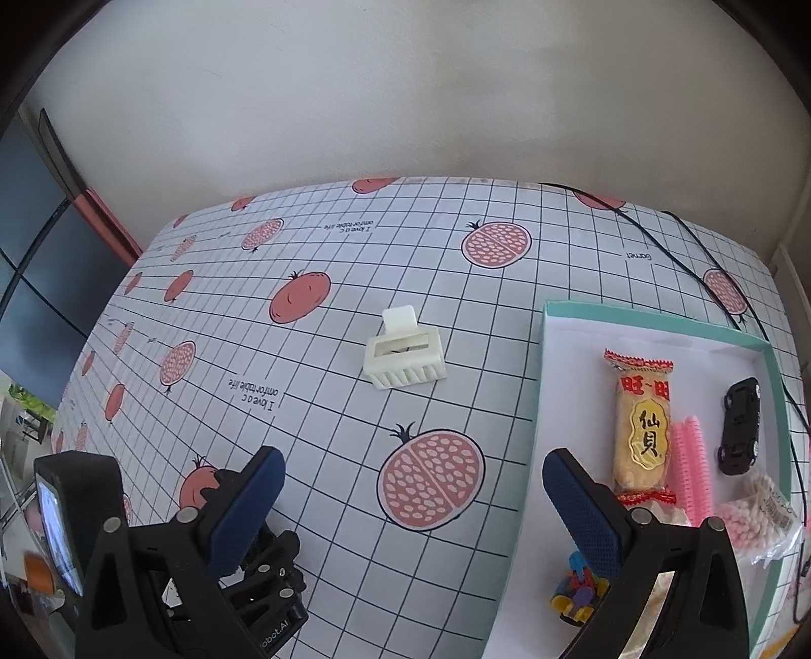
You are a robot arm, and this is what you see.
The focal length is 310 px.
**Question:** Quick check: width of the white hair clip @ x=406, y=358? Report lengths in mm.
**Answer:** 52 mm

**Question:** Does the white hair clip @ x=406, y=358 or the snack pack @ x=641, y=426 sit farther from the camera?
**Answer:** The white hair clip

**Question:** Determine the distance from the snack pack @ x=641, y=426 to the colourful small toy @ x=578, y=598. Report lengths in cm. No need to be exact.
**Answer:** 10 cm

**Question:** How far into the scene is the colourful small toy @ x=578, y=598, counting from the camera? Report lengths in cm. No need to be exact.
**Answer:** 10 cm

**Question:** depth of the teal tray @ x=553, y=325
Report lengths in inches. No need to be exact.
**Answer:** 8 in

